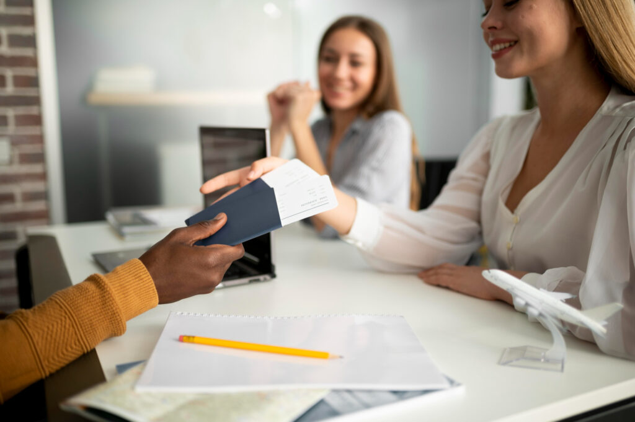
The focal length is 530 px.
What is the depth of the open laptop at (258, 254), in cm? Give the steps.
Edge pixels: (232, 127), (240, 285)
Real size across the view ≈ 30.2 cm
Apparent size = sqrt((240 - 232)^2 + (285 - 127)^2) = 158 px
Depth = focal length * real size / apparent size = 530 * 30.2 / 158 = 101.3 cm
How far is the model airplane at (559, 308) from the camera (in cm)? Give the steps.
Edge pixels: (482, 272), (619, 311)
Real size across the view ≈ 17.3 cm
Apparent size = sqrt((619 - 482)^2 + (311 - 272)^2) = 142 px
Depth = focal length * real size / apparent size = 530 * 17.3 / 142 = 64.6 cm
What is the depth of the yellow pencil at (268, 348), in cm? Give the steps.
Edge pixels: (178, 338), (340, 357)
Real size across the view ≈ 19.4 cm
Apparent size = sqrt((340 - 178)^2 + (357 - 338)^2) = 163 px
Depth = focal length * real size / apparent size = 530 * 19.4 / 163 = 63.1 cm
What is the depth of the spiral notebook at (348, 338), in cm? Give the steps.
Edge pixels: (138, 377), (446, 377)
Real size across the view ≈ 35.5 cm
Apparent size = 446 - 138 = 308 px
Depth = focal length * real size / apparent size = 530 * 35.5 / 308 = 61.1 cm
